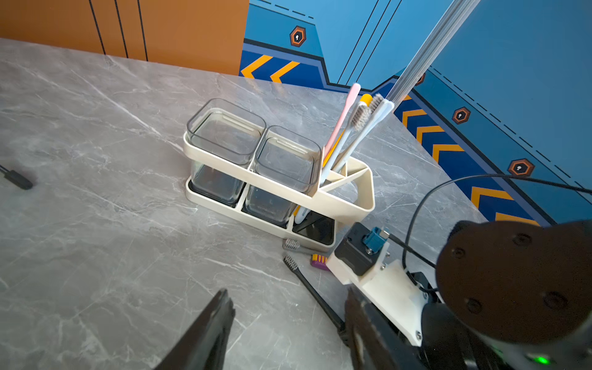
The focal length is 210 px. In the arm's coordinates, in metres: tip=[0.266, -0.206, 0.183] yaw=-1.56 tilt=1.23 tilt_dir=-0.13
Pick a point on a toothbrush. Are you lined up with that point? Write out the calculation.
Toothbrush: pixel (385, 105)
Where the gripper would land if lowered vertically: (230, 344)
Error right in the picture ≈ 0.102 m
Error up in the picture ≈ 0.182 m
Picture right, in the arm's axes = (cos(yaw), sin(yaw)) = (cos(-1.56), sin(-1.56)) = (0.011, -1.000)
Picture up, in the arm's axes = (-sin(yaw), cos(yaw)) = (1.000, 0.011)
Move = error right × picture right + error up × picture up = 0.102 × (0.011, -1.000) + 0.182 × (1.000, 0.011) = (0.183, -0.100) m
Goal = tip + move = (0.266, -0.206) + (0.183, -0.100) = (0.449, -0.306) m
Length of the move = √(0.183² + (-0.100)²) = 0.209 m
Lined up (within 0.02 m)? 0.209 ≥ 0.02, so no
